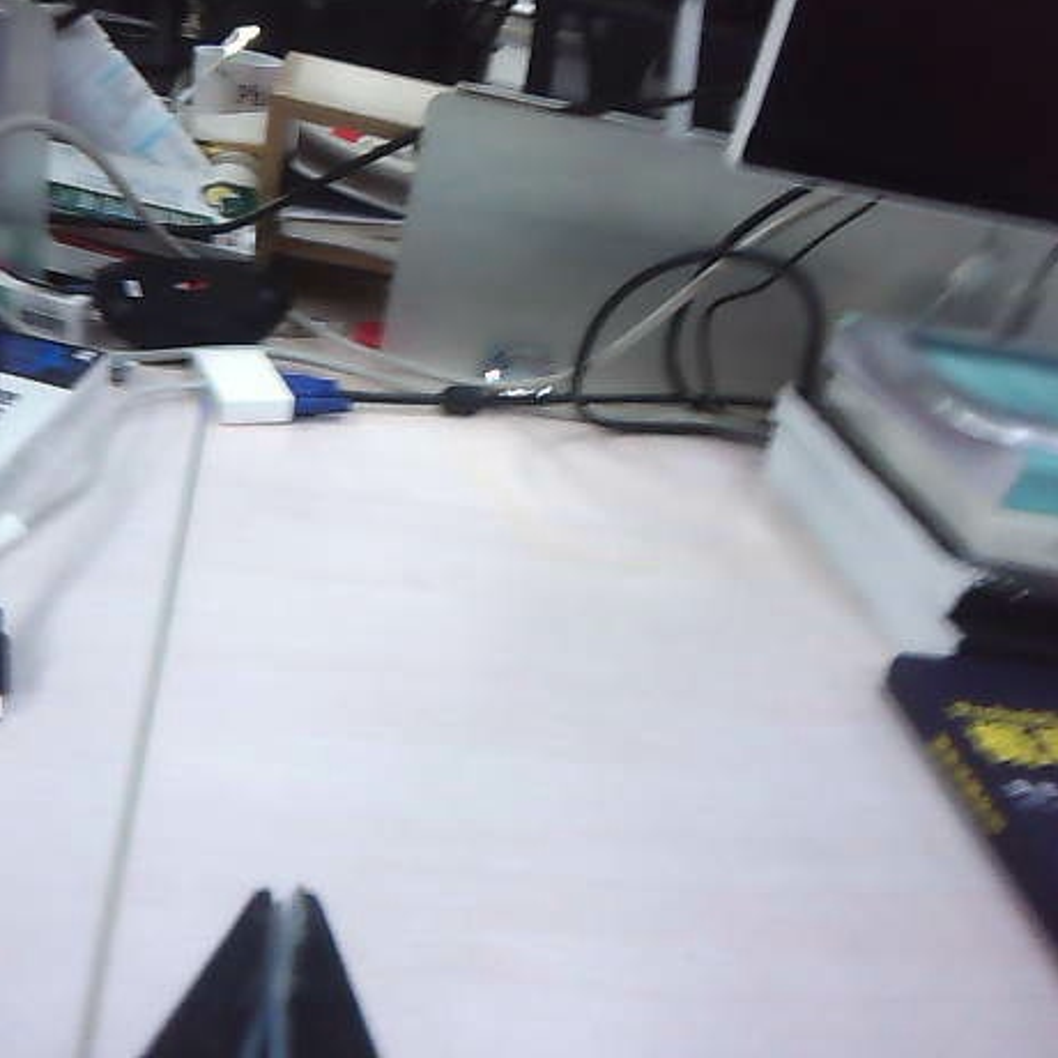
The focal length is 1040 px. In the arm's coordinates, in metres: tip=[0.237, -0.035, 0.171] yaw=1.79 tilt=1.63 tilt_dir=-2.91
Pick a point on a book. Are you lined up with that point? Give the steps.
Book: pixel (1022, 794)
Going straight down, the gripper lands: below the picture
Offset right in the picture ≈ 0.250 m
Offset up in the picture ≈ 0.216 m
Picture right, in the arm's axes = (cos(yaw), sin(yaw)) = (cos(1.79), sin(1.79)) = (-0.217, 0.976)
Picture up, in the arm's axes = (-sin(yaw), cos(yaw)) = (-0.976, -0.217)
Move = offset right * picture right + offset up * picture up = 0.250 * (-0.217, 0.976) + 0.216 * (-0.976, -0.217) = (-0.265, 0.197) m
Goal = tip + move = (0.237, -0.035) + (-0.265, 0.197) = (-0.028, 0.162) m
Distance to move = sqrt((-0.265)^2 + 0.197^2) = 0.330 m
Lined up (within 0.02 m)? 0.330 >= 0.02, so no
